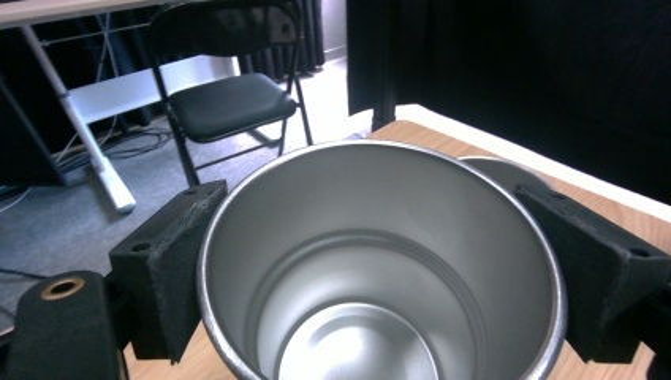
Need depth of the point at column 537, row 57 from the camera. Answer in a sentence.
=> The depth of the point at column 537, row 57 is 110 cm.
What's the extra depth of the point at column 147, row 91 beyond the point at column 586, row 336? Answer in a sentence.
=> The camera's distance to the point at column 147, row 91 is greater than its distance to the point at column 586, row 336 by 155 cm.
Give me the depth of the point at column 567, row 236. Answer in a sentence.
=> The range from the camera to the point at column 567, row 236 is 8 cm.
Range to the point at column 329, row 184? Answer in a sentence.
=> From where the picture was taken, the point at column 329, row 184 is about 10 cm away.
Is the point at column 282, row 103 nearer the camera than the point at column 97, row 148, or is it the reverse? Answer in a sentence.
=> Out of the point at column 282, row 103 and the point at column 97, row 148, closest to the camera is the point at column 282, row 103.
